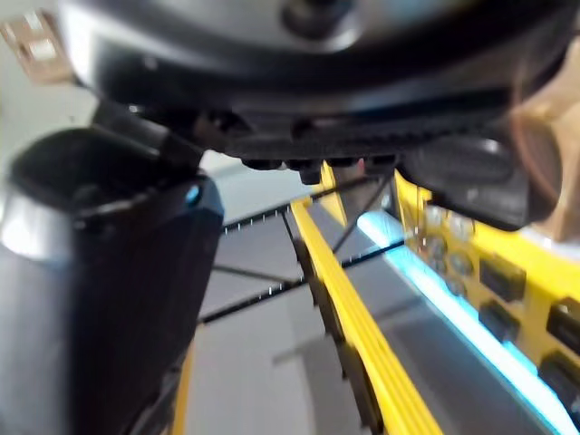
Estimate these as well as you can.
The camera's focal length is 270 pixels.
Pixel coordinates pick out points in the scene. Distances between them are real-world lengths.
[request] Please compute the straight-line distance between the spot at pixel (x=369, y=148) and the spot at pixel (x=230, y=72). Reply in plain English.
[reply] I get 0.038 metres.
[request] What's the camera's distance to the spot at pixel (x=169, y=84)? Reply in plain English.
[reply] Somewhere near 0.050 metres.
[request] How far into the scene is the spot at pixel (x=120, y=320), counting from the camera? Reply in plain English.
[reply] It's 0.055 metres away.
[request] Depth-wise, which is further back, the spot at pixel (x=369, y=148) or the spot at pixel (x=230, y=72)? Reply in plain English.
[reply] The spot at pixel (x=369, y=148) is deeper.
